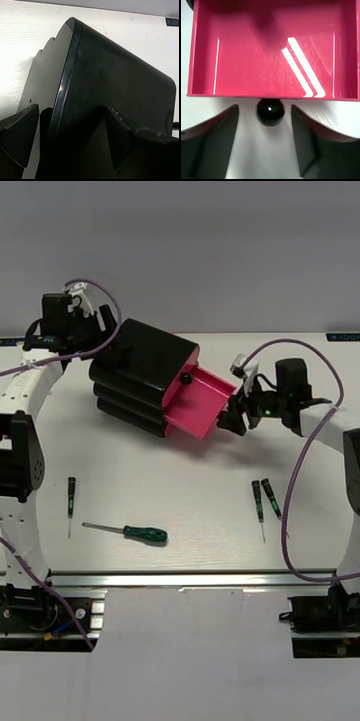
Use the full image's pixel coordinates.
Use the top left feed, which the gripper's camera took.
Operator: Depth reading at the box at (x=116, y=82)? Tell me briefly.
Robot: It's about 6.3 inches away.
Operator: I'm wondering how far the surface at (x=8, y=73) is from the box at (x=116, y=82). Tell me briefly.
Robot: Around 8.3 inches, point to point.
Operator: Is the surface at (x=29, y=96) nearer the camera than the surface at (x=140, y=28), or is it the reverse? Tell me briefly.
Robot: Closer: the surface at (x=29, y=96)
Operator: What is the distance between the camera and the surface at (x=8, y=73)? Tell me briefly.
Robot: It's 10.4 inches away.
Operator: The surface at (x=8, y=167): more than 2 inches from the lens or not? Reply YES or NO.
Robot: YES.
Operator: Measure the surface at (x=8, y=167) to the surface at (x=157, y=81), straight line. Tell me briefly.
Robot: Estimated: 7.6 inches.
